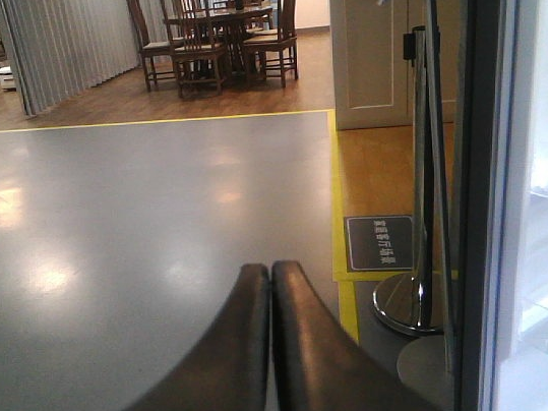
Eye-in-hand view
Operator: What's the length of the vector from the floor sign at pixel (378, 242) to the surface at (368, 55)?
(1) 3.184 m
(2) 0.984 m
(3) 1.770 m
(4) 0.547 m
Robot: 3
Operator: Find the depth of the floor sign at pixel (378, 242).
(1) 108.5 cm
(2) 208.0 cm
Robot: 2
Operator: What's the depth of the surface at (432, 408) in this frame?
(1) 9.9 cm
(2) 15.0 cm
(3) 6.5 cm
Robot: 3
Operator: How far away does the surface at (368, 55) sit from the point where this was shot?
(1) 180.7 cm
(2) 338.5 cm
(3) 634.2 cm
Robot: 2
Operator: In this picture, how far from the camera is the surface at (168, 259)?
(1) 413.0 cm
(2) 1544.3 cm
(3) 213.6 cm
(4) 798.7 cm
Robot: 3
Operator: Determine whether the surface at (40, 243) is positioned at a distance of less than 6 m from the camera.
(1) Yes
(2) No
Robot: 1
